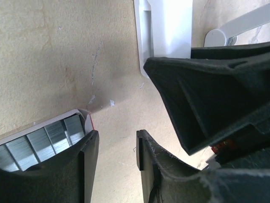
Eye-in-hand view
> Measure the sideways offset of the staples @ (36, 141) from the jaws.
Left 2.4 inches.
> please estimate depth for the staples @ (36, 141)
Around 5.3 inches.
